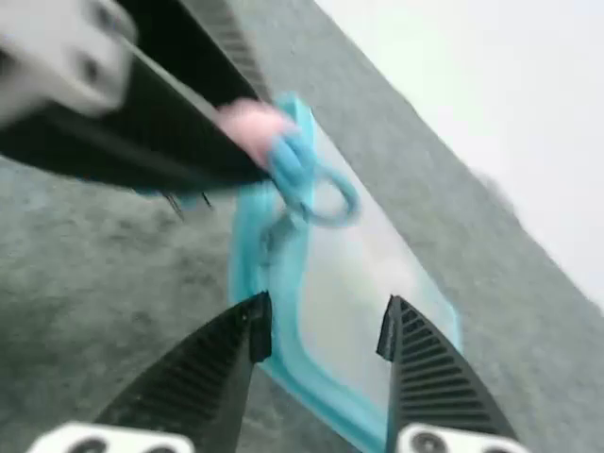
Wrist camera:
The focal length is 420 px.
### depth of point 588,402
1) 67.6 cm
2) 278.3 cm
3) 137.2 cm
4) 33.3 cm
4

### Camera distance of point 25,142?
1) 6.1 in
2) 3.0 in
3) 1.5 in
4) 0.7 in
2

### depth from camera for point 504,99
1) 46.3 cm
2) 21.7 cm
1

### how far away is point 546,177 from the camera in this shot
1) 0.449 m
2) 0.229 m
1

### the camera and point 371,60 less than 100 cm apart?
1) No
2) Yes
2

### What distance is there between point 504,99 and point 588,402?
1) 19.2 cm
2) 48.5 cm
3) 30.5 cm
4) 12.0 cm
3

